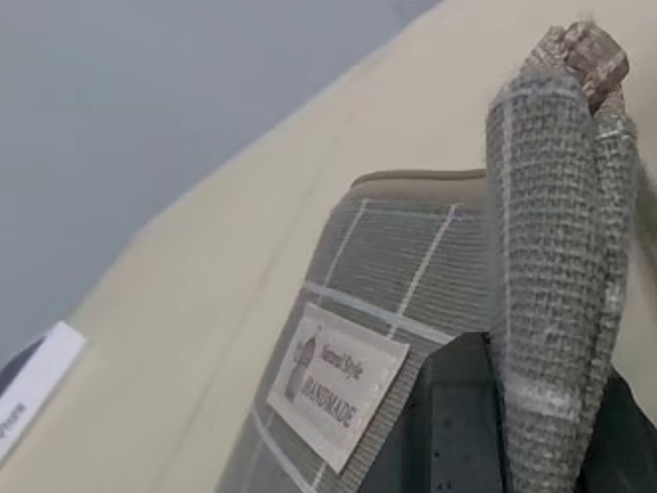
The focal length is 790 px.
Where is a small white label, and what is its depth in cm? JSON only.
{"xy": [338, 368], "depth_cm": 17.1}
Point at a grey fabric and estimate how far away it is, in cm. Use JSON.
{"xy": [558, 160], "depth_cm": 7.2}
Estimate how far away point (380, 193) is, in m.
0.187
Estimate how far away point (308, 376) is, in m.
0.184
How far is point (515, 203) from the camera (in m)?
0.073
